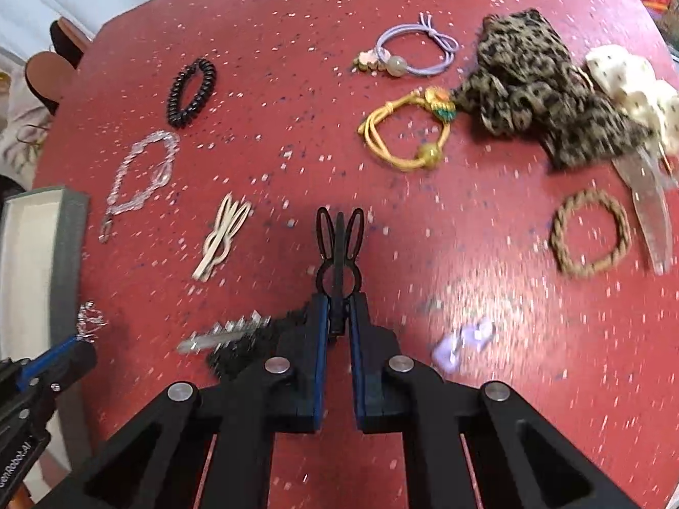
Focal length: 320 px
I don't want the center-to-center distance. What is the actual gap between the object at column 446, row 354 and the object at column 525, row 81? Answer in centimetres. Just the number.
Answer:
8.8
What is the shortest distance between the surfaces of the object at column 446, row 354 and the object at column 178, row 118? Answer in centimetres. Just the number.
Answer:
22.1
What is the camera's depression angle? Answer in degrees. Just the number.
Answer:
76
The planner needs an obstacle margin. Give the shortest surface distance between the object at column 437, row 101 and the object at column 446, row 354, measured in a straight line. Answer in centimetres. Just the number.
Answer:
8.3
